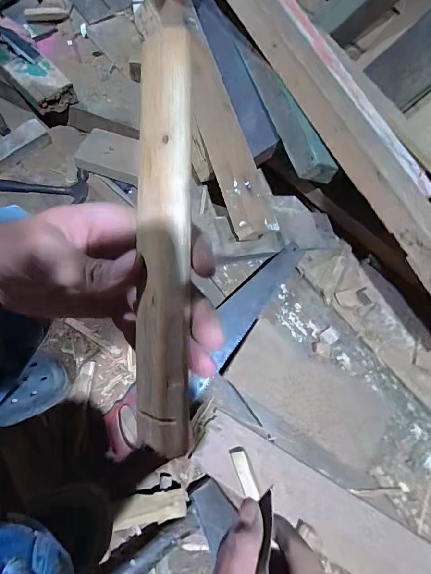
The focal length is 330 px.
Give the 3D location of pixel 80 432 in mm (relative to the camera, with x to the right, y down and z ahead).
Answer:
(-273, 281, 648)

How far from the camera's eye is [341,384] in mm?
679

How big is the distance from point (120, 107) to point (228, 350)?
26.30 inches

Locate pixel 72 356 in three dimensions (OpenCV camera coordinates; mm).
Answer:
(-310, 144, 684)

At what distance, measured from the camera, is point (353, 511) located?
667 millimetres

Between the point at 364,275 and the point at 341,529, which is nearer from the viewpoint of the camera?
the point at 341,529

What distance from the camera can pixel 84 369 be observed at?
0.679 metres

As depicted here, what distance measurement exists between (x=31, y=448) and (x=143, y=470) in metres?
0.214

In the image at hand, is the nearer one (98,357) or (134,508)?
(134,508)

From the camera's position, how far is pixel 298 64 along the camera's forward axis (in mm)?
678

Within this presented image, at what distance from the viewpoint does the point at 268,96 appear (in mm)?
714

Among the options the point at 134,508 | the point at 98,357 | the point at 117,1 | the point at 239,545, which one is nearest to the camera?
the point at 239,545

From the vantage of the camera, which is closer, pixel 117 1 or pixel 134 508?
pixel 134 508

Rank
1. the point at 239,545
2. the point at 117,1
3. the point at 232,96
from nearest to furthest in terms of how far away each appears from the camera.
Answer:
the point at 239,545
the point at 232,96
the point at 117,1

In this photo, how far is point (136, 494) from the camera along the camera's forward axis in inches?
24.69

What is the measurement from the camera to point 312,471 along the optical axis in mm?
686

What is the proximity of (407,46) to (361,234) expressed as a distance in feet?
1.565

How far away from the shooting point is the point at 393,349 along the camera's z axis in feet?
2.576

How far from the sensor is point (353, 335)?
30.78 inches

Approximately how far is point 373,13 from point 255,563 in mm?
1172

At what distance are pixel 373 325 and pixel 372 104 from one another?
0.506m

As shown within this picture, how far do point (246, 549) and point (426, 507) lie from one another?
25.92 inches

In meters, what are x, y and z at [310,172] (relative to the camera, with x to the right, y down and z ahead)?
(0.175, -0.227, 0.665)
